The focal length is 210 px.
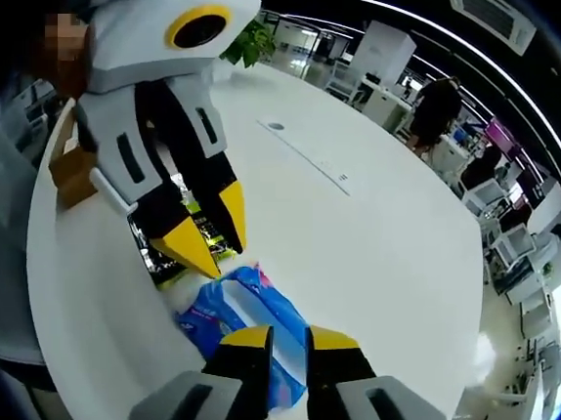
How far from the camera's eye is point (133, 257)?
0.649 feet

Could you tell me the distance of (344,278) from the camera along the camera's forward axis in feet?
0.842

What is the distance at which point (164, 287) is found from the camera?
0.616 feet

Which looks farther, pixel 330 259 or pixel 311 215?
pixel 311 215

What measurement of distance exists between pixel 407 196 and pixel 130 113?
1.814 ft

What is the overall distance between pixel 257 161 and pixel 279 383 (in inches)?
13.42

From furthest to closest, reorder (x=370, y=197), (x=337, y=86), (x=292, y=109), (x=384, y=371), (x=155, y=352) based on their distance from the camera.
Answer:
(x=337, y=86), (x=292, y=109), (x=370, y=197), (x=384, y=371), (x=155, y=352)

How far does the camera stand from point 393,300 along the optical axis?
251mm

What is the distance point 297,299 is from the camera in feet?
0.730

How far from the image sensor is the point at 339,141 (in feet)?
1.774

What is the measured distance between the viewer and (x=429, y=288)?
0.928ft

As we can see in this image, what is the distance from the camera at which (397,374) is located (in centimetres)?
17.3

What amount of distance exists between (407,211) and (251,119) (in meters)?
0.437

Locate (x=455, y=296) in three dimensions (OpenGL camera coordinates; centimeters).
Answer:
(36.8, -17.1, -28.7)

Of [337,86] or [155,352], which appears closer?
[155,352]

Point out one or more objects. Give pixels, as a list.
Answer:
- brown cardboard box (74, 169)

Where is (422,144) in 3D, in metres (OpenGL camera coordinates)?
(1.786, 0.893, -2.089)

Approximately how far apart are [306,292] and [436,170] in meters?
2.945
